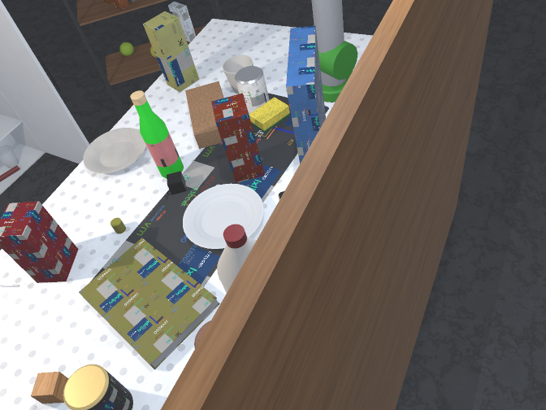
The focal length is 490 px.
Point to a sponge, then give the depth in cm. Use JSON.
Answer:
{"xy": [270, 115], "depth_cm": 125.7}

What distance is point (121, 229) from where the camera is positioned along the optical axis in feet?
3.68

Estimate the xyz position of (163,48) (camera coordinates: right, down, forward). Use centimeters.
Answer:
(-29.4, -42.1, 133.4)

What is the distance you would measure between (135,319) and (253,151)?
17.05 inches

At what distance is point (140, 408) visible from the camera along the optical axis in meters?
0.86

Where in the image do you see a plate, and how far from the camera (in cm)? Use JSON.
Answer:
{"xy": [114, 150], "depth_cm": 131.5}

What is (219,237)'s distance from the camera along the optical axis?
106.5 centimetres

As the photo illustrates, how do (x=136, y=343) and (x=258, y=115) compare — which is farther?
(x=258, y=115)

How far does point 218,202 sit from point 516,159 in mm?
1410

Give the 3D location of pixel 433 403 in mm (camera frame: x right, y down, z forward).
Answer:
(473, 584, 1444)

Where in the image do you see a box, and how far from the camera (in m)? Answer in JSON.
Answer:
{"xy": [238, 137], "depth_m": 1.068}

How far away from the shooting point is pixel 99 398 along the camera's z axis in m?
0.77

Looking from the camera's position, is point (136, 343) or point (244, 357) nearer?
point (244, 357)

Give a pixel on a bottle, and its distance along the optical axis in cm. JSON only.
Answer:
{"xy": [157, 137], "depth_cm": 111.9}

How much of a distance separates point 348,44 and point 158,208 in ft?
1.99

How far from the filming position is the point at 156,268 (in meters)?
1.02

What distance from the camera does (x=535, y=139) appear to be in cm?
202.9

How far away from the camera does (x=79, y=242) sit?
1133 mm

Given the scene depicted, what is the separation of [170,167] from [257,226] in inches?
11.42

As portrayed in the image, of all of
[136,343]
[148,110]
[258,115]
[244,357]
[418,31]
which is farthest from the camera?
[258,115]

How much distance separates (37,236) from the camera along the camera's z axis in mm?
981
